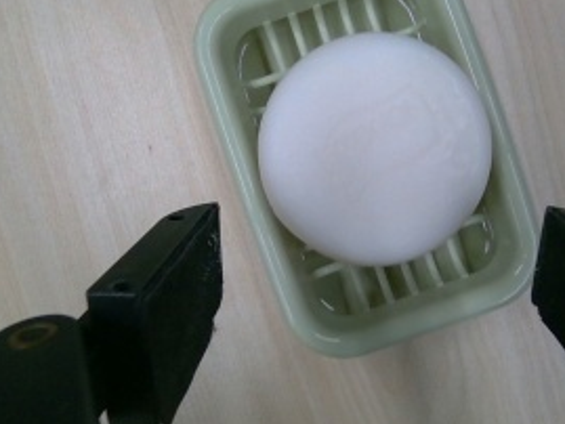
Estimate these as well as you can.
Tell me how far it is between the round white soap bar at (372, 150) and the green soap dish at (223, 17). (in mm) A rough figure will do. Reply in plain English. Roughly 65 millimetres in a straight line.
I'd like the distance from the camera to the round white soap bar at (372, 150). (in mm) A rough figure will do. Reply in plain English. I'd say 117 millimetres.
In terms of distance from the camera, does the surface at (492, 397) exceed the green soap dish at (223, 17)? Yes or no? yes
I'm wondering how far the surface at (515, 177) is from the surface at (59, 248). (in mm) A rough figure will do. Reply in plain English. ~168 millimetres
